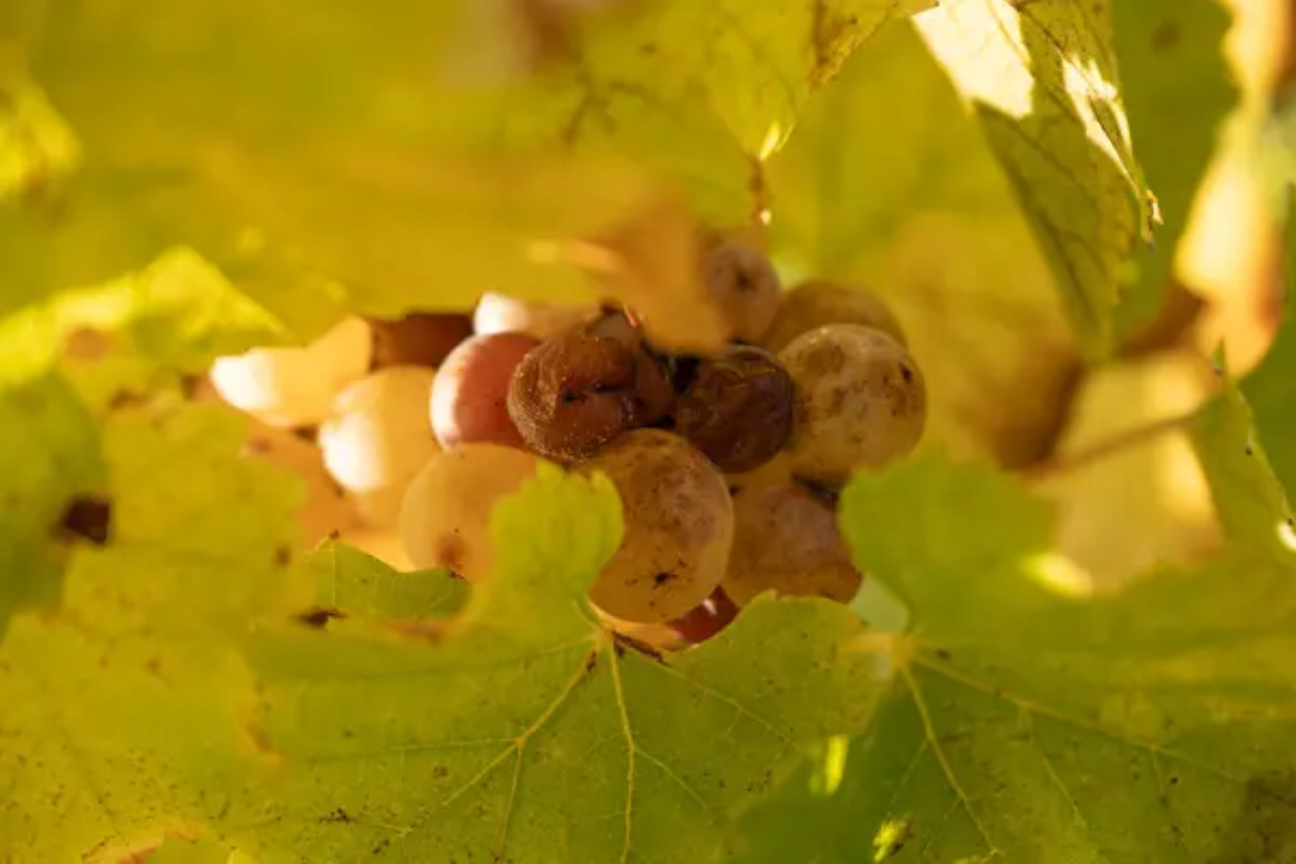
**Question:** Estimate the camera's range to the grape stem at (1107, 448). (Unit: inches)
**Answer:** 9.3 in

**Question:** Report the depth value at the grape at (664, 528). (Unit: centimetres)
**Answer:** 16.6 cm

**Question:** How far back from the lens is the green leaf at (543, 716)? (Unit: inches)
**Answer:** 6.6 in

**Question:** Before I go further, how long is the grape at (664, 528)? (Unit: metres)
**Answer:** 0.016 m

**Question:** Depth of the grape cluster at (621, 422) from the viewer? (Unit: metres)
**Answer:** 0.171 m

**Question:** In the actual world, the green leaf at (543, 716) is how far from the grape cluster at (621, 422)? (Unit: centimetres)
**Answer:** 2.5 cm

